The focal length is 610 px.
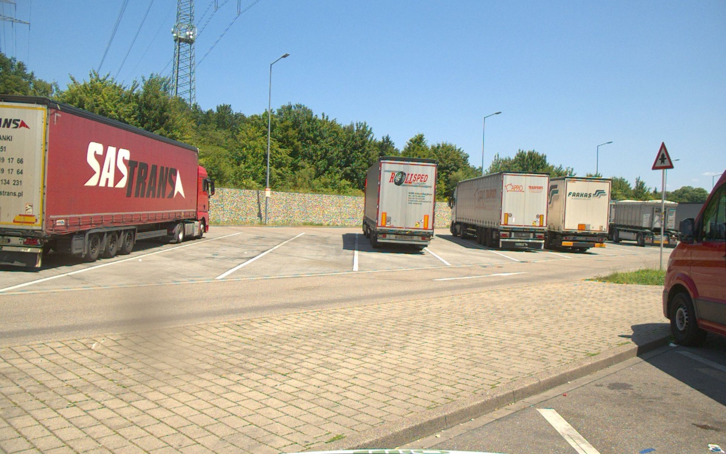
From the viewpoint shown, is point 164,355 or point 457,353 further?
point 457,353

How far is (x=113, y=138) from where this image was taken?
1840cm

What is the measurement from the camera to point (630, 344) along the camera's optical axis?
24.5ft

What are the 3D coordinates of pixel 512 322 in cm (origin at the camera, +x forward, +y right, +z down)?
(880, 207, 137)

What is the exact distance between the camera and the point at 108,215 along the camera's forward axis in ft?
60.1

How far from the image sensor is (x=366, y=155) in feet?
200

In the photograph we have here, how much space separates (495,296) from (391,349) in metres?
5.22

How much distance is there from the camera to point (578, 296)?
1201 cm

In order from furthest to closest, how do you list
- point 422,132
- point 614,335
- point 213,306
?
1. point 422,132
2. point 213,306
3. point 614,335

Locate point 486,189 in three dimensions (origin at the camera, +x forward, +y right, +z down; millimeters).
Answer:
(35646, 6891, -1858)

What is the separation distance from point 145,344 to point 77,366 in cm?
103

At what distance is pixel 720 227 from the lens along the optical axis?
7600 mm

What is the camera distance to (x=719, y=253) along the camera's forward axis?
733 cm

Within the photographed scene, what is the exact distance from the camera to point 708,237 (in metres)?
7.75

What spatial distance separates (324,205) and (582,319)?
147 feet

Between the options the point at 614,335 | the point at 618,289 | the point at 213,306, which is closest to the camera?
the point at 614,335

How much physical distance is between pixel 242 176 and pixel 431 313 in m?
42.6

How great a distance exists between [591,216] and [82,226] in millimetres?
25849

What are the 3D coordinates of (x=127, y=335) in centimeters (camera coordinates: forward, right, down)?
(685, -270, 120)

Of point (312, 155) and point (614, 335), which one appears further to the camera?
point (312, 155)

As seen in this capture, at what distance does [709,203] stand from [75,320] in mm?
8662

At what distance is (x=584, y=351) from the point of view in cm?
707

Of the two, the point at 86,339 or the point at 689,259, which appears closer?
the point at 86,339
